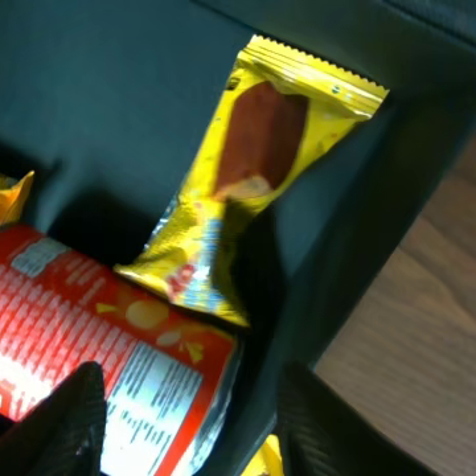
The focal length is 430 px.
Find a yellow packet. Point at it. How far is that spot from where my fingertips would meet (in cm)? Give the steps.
Where the fingertips would meet: at (184, 393), depth: about 9.5 cm
Yellow packet: at (292, 103), depth: about 14.5 cm
Ahead = object depth - fingertip depth = 14.5 - 9.5 = 5.0 cm
Right of the fingertips: about 3.7 cm
Down from the fingertips: about -8.0 cm
Total distance = sqrt(ahead^2 + right^2 + down^2) = sqrt(5.0^2 + 3.7^2 + (-8.0)^2) = 10.1 cm
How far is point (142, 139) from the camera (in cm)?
18.3
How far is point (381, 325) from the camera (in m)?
0.185
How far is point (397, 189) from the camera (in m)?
0.115
